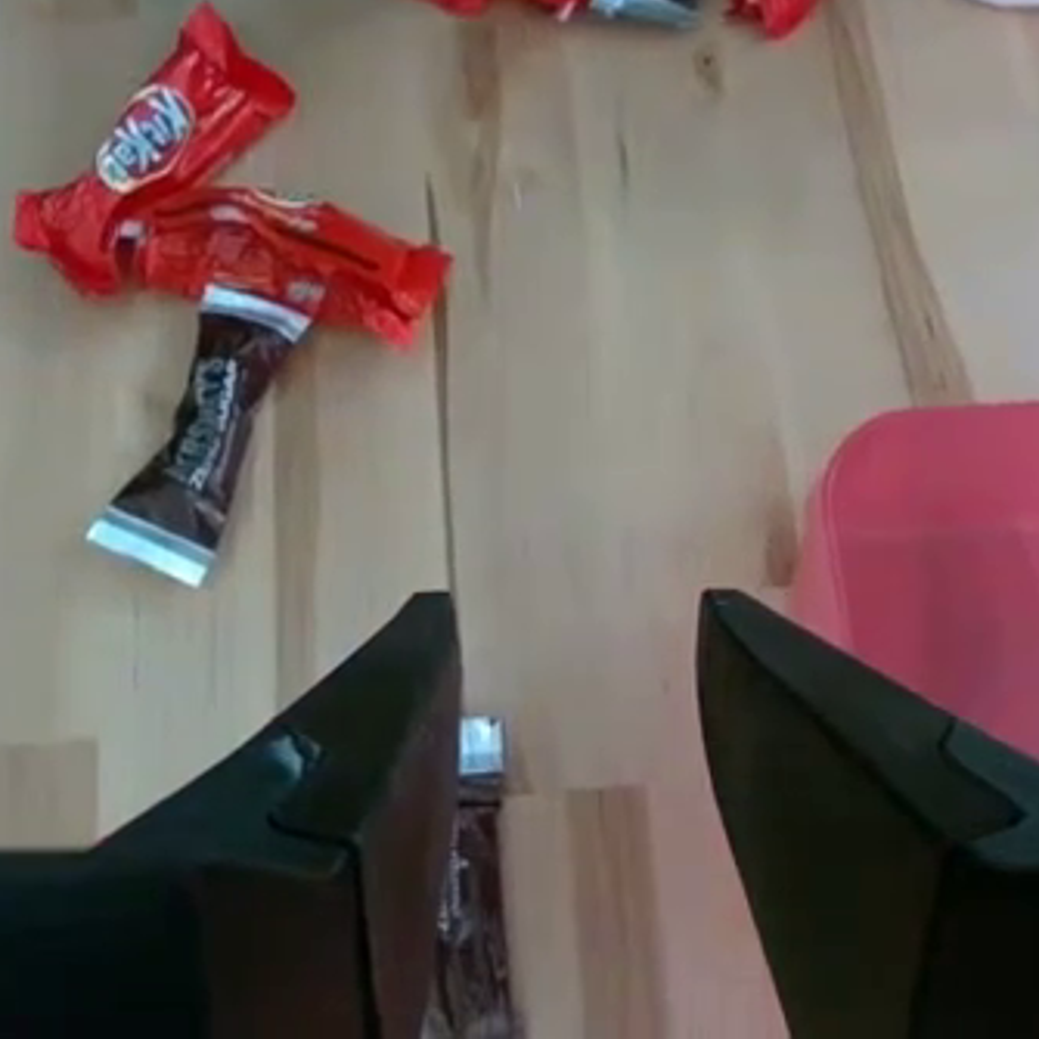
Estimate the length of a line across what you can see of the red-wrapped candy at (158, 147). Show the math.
Real span ~ 7.8 cm
Edge pixels: (50, 260), (246, 57)
Span in pixels = sqrt((246 - 50)**2 + (260 - 57)**2) = 282 px
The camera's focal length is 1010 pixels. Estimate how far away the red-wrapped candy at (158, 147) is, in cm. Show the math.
Distance from the camera = focal length * real span / span in pixels = 1010 * 7.8 / 282 = 27.9 cm
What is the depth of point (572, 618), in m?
0.247
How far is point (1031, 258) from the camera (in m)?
0.268
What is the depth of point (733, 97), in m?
0.288
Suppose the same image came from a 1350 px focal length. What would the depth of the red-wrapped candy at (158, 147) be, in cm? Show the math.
Distance from the camera = focal length * real span / span in pixels = 1350 * 7.8 / 282 = 37.3 cm
